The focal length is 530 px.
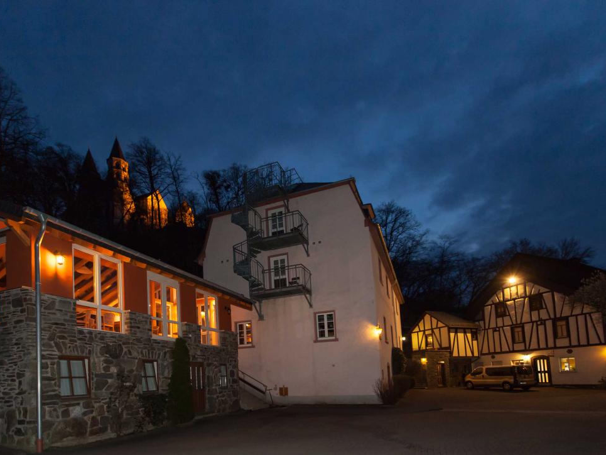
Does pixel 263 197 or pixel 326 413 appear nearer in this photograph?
pixel 326 413

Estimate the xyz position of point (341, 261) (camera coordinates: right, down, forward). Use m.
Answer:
(1.79, 1.57, 24.97)

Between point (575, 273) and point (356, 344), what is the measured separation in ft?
74.5

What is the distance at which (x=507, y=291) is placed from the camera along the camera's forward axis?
3923 cm

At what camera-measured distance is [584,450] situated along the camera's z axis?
10000 mm

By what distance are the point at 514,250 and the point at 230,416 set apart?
4434 centimetres

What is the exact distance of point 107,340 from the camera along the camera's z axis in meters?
13.9

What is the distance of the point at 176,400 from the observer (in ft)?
53.8

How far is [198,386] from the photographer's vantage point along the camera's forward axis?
18.6 metres

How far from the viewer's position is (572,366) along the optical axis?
33.7 meters

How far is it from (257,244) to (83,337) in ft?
45.8

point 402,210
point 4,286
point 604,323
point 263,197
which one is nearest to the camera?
point 4,286

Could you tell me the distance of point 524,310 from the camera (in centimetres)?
3751

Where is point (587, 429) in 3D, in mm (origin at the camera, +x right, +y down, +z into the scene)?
(6837, 4853, 12866)

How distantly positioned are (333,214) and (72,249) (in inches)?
558

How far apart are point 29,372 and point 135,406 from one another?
3.69 m

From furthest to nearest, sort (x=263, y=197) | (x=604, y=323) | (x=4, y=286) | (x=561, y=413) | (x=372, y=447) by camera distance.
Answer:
(x=604, y=323) → (x=263, y=197) → (x=561, y=413) → (x=4, y=286) → (x=372, y=447)

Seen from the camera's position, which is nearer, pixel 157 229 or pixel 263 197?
pixel 263 197

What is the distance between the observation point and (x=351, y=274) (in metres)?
24.6

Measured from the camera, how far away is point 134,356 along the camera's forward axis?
1493 centimetres

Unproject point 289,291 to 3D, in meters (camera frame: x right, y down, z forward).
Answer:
(-0.65, 3.04, 25.15)

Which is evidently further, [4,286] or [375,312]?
[375,312]

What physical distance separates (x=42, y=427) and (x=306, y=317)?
14.9 metres
